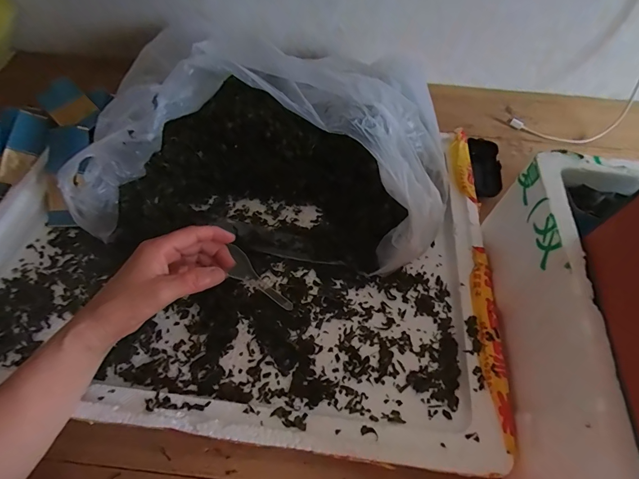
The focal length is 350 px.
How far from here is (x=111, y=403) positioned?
0.325 metres

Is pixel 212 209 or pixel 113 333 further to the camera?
pixel 212 209

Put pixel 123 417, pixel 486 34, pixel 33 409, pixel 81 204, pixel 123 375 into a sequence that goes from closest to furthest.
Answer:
pixel 33 409, pixel 123 417, pixel 123 375, pixel 81 204, pixel 486 34

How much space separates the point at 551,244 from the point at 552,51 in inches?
19.59

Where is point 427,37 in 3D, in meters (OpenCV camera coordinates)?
(0.188, -0.352, 0.608)

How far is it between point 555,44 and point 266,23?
517 millimetres

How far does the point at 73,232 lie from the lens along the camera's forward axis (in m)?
0.438

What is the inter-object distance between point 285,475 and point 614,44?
80.8 centimetres

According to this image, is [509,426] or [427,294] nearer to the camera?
[509,426]

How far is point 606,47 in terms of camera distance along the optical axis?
0.594m

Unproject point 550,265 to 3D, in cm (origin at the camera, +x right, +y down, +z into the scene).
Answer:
(20.1, 2.3, 30.4)

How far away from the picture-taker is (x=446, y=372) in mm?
371

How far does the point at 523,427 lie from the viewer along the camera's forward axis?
0.309 m

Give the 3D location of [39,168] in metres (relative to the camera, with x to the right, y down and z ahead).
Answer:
(-0.373, -0.095, 0.466)

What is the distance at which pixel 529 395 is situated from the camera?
1.027 ft

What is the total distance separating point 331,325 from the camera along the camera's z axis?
1.303ft

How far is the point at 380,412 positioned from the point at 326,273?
16.3 centimetres

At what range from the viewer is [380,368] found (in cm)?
37.2

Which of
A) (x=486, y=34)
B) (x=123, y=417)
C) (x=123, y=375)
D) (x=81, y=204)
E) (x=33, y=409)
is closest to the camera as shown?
(x=33, y=409)

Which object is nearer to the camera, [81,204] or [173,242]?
[173,242]

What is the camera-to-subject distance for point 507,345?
1.178 ft

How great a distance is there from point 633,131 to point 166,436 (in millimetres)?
825

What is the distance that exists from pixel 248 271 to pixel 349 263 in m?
0.126
